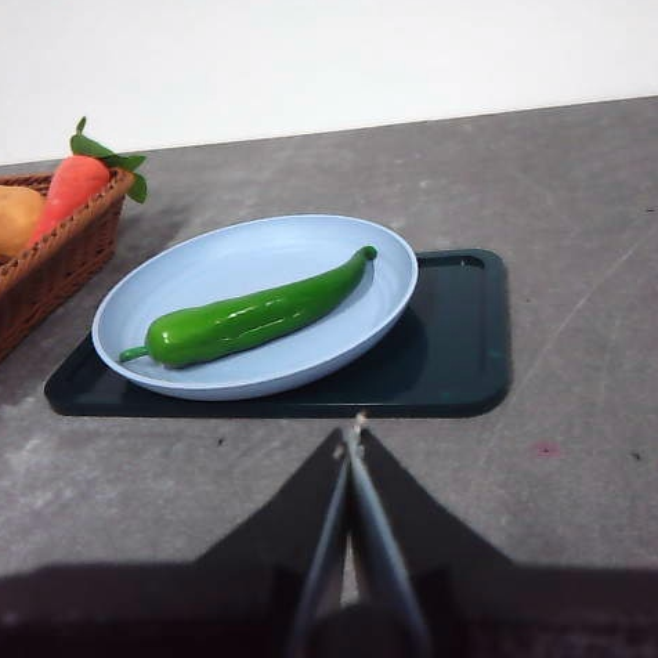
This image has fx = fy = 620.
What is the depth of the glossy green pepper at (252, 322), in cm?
36.0
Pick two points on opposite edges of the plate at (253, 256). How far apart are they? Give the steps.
Real size ≈ 18.8 cm
Edges: (97, 351), (416, 266)
Apparent size = √((416 − 97)² + (351 − 266)²) = 330 px
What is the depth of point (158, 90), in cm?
73.3
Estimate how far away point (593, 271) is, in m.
0.394
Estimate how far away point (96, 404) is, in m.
0.350
